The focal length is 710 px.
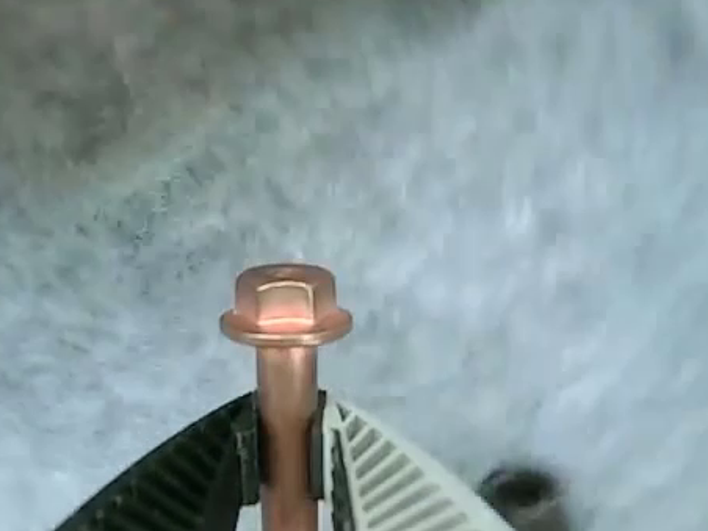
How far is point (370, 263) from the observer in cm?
13.7

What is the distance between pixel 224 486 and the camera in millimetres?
101

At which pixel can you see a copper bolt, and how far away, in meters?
(287, 325), 0.112 meters

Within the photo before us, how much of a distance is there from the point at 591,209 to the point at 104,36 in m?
0.092

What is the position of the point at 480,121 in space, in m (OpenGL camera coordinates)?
(0.022, 0.025, -0.130)

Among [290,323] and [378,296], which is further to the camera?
[378,296]

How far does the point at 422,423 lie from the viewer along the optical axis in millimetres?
150

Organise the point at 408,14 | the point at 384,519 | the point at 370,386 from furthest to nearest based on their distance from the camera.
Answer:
the point at 370,386 > the point at 408,14 > the point at 384,519

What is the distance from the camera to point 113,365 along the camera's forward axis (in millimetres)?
141

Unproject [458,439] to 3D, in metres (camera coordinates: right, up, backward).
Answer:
(0.022, -0.037, -0.152)

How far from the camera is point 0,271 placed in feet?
0.435

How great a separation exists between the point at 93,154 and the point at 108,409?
5.3cm

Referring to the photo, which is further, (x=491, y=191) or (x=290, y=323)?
(x=491, y=191)

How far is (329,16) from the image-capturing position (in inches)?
4.82

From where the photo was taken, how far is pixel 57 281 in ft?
0.440

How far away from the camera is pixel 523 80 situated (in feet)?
0.420
